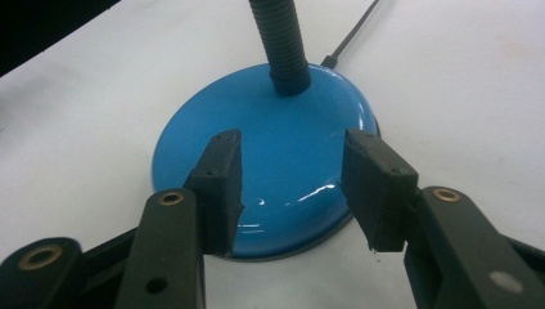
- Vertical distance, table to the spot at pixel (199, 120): 2.6 cm.
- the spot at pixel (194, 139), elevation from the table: 2.6 cm.
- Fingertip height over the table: 4.6 cm.
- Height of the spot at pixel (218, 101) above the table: 2.6 cm.
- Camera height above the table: 13.7 cm.
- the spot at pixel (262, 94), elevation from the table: 2.6 cm.
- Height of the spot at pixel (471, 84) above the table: 0.0 cm.
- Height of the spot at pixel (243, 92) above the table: 2.6 cm.
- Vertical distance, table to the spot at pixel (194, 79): 0.0 cm.
